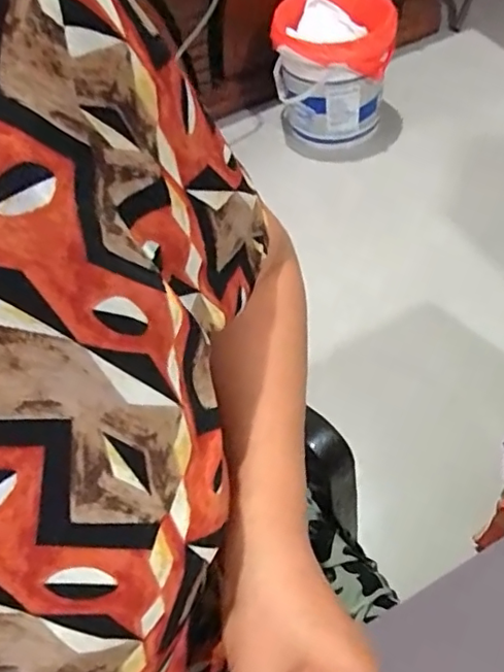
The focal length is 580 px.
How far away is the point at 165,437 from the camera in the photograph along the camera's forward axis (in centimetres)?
23.0

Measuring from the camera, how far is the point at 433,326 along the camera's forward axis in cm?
105.9

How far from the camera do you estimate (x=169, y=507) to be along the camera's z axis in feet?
0.78

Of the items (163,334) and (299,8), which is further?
(299,8)

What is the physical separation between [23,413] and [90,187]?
8.4 centimetres

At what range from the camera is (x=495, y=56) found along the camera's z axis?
69.19 inches

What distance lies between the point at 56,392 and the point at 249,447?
13.8cm

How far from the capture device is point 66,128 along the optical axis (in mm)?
205

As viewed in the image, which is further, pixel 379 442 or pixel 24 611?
pixel 379 442

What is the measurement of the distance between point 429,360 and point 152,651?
815 mm

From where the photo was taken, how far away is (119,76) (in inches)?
8.72

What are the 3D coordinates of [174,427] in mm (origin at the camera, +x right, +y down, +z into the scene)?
(-31, 37, 233)

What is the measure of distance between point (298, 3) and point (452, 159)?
2.025 feet

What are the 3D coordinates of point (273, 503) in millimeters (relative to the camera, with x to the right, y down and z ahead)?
(12, 90, 302)

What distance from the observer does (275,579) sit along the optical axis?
27.2 cm

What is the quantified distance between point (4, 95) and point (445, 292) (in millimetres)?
1026

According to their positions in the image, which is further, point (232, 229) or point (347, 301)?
point (347, 301)

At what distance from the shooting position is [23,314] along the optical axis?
19.7cm

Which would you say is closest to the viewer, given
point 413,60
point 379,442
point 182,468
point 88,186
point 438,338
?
point 88,186

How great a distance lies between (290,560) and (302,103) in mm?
1342

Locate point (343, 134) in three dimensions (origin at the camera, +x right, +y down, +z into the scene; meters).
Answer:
(0.236, -0.510, 1.494)

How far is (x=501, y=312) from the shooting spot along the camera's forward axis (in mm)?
1068

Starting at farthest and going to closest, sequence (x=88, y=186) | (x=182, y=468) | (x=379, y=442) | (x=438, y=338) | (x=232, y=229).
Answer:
(x=438, y=338) > (x=379, y=442) > (x=232, y=229) > (x=182, y=468) > (x=88, y=186)
